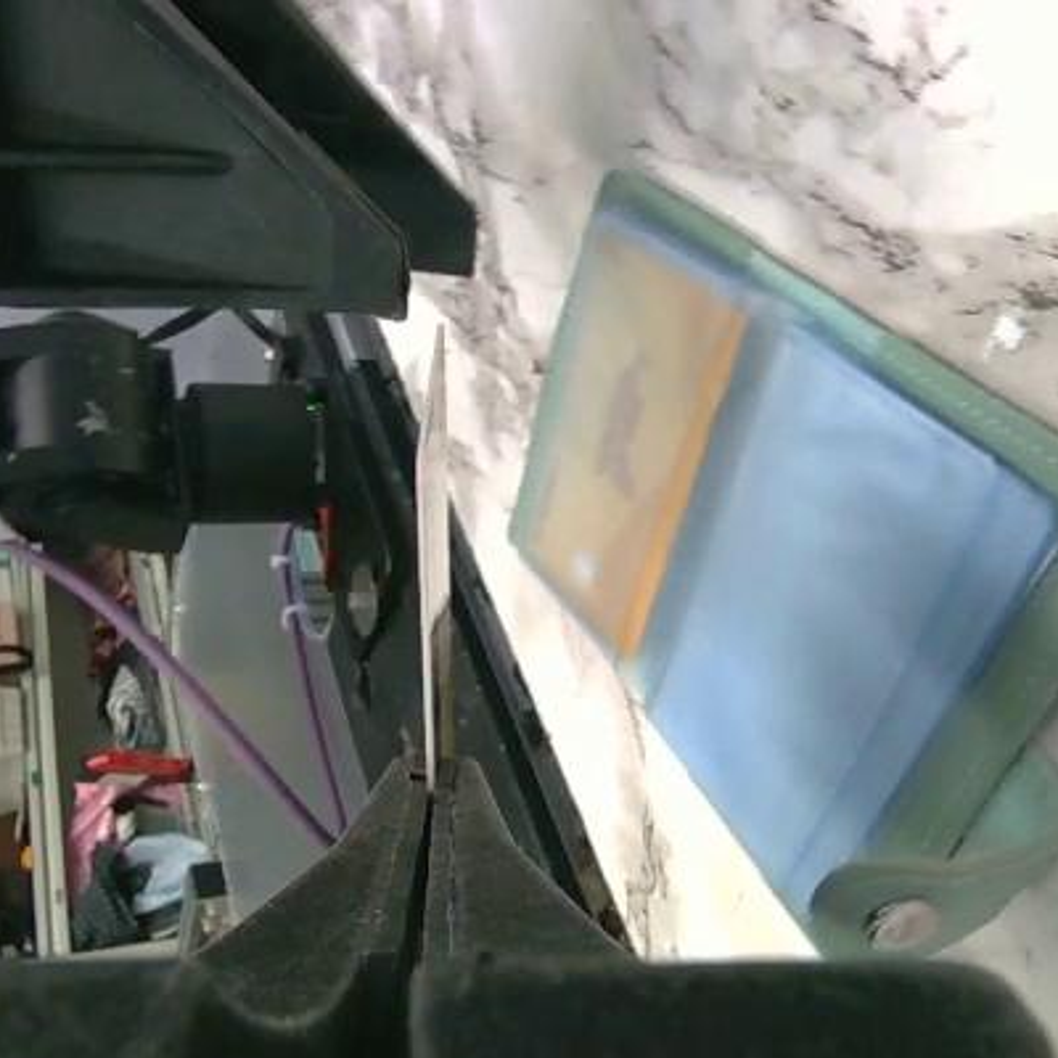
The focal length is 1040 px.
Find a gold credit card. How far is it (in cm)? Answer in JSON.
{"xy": [649, 358], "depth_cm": 22.6}
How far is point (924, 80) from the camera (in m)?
0.169
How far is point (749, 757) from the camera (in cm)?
20.8
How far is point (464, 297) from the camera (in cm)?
34.2
